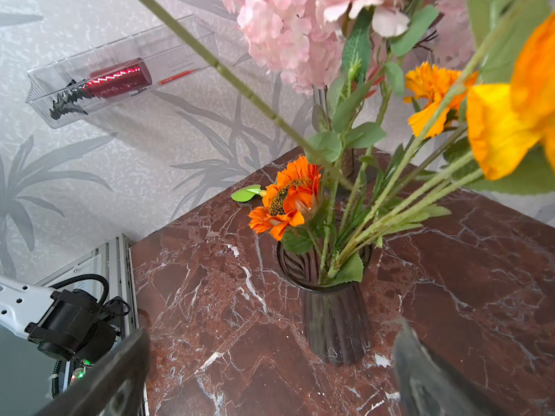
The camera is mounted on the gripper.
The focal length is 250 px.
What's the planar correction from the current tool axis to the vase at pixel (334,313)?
2.8in right, 5.8in down
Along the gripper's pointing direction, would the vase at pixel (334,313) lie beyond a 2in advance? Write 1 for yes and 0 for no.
1
